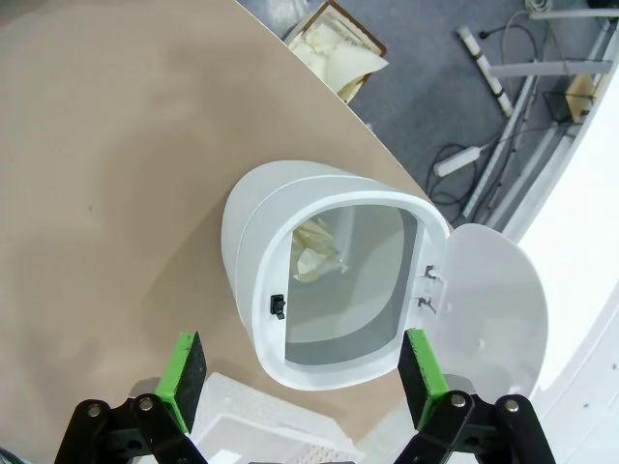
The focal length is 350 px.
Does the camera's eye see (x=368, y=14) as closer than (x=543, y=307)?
No

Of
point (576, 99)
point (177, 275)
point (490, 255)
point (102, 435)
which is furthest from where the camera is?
point (576, 99)

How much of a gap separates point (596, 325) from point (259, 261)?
1462 mm

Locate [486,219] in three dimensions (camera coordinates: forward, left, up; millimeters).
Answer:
(1671, -923, 114)

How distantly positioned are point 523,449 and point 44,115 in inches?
13.45

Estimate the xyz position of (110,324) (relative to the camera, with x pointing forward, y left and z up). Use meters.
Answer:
(0.289, 0.188, -0.078)

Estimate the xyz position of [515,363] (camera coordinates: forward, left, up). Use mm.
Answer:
(132, -91, -55)

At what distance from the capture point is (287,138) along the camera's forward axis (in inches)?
11.54

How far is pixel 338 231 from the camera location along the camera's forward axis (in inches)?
13.07

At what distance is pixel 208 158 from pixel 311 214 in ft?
0.466

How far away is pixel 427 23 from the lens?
4.024ft

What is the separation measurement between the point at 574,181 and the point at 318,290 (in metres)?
0.495

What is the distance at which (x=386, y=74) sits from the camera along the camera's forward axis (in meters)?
1.243

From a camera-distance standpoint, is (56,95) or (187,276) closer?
(56,95)

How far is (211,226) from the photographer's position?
0.295 m

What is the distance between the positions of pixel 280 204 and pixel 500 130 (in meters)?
1.750

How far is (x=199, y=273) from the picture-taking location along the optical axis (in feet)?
1.001

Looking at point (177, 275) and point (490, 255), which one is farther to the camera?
point (177, 275)

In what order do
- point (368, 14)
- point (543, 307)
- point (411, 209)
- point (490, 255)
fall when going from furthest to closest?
point (368, 14) > point (411, 209) > point (490, 255) > point (543, 307)

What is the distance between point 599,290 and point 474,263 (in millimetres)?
830

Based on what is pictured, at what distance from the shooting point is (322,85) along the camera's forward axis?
28.7cm

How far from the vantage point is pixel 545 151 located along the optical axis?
1718 millimetres

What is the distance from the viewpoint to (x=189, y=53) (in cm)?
24.0
